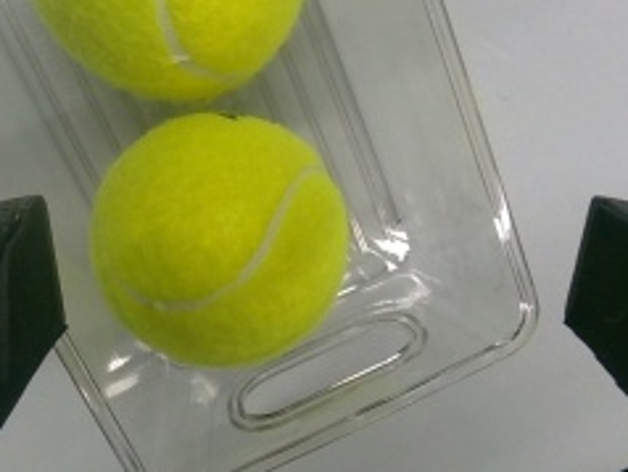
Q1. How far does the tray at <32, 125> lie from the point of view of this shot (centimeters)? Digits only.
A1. 17.3

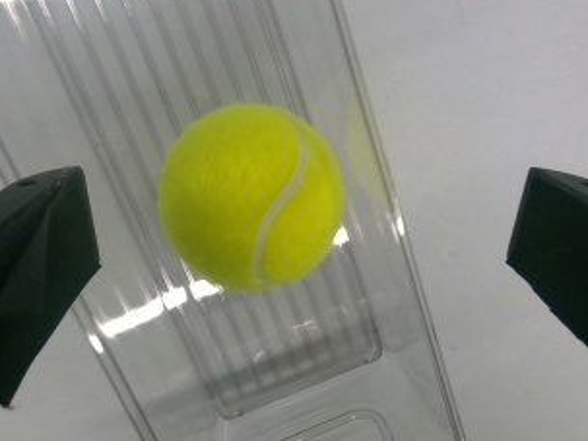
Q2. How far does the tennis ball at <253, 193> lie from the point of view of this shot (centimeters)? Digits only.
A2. 12.6

